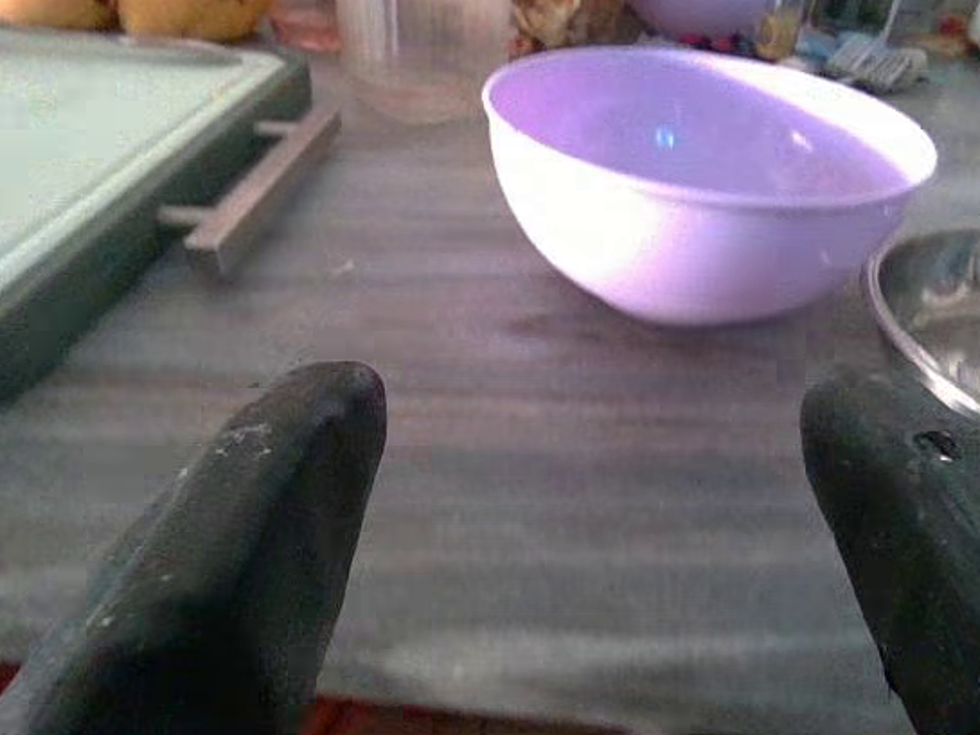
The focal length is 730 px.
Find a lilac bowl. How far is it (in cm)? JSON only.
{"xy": [739, 148], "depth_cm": 27.7}
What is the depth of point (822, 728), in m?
0.141
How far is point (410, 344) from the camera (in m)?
0.220
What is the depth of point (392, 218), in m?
0.284
